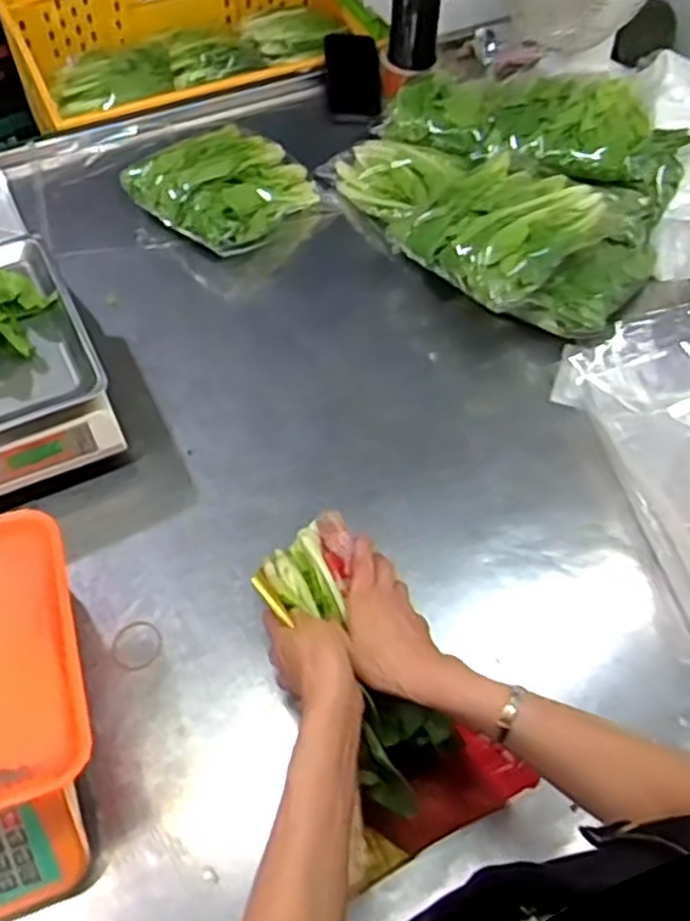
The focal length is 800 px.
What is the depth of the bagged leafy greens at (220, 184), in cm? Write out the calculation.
Edges: (164, 227), (280, 144)
Physical size ≈ 18.2 cm
Apparent size = √((280 − 164)² + (227 − 144)²) = 143 px
Depth = focal length × physical size ÷ apparent size = 800 × 18.2 ÷ 143 = 101.8 cm
